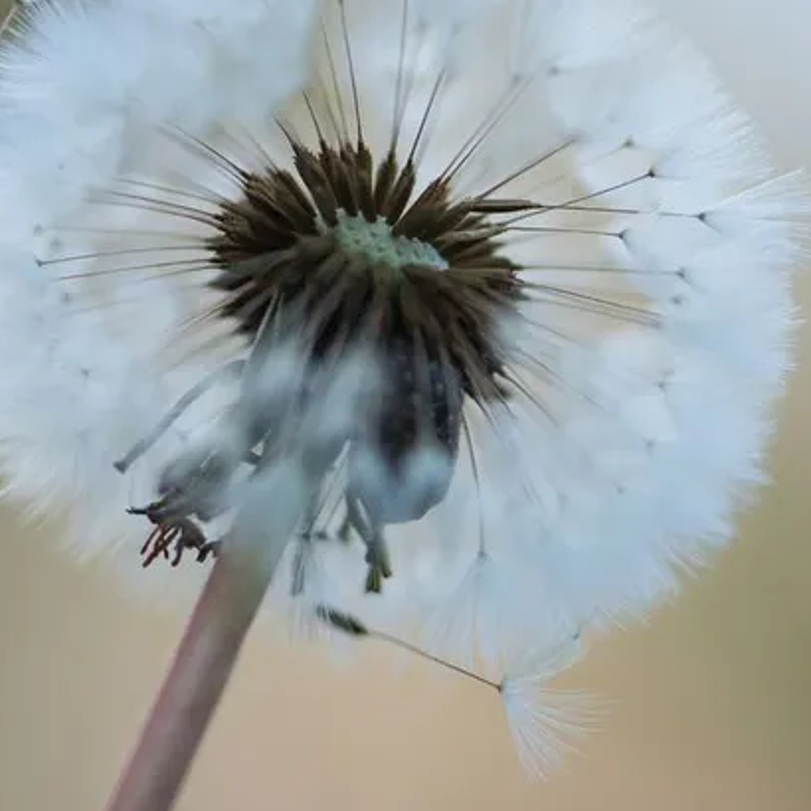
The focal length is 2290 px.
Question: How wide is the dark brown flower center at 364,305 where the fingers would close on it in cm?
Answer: 1.3

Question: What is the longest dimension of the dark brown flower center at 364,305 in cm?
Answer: 1.9

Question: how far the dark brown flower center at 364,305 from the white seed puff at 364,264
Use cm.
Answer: 0.2

